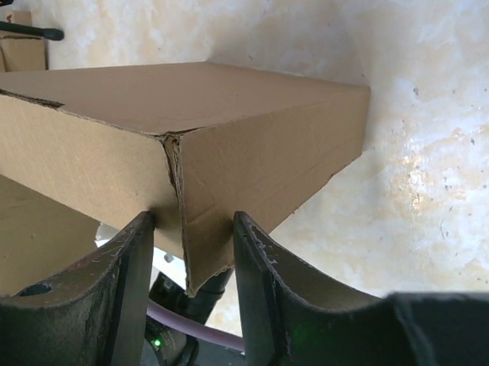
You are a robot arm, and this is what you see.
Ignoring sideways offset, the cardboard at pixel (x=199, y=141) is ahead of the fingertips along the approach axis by 0.8 cm.
